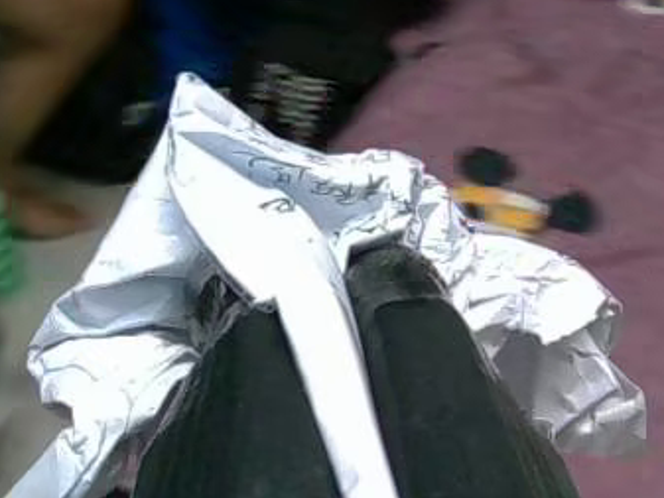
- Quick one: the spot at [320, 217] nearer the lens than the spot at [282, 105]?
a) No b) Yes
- b
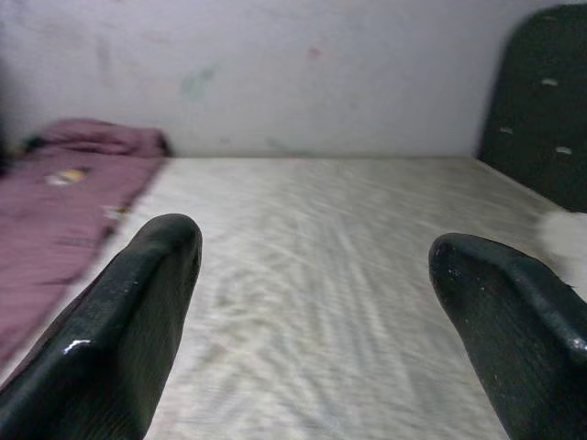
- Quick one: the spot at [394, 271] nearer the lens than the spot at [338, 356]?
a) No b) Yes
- a
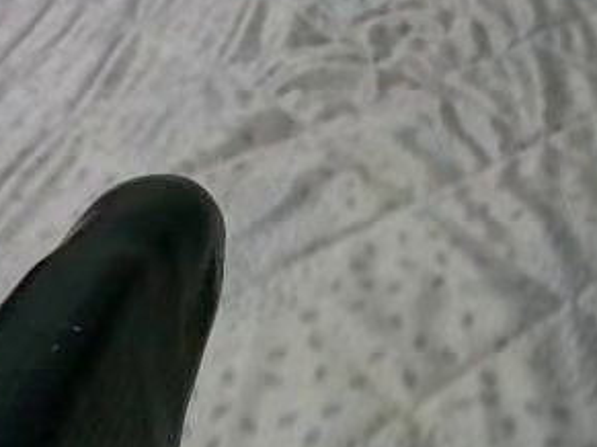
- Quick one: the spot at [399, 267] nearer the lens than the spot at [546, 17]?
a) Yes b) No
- a
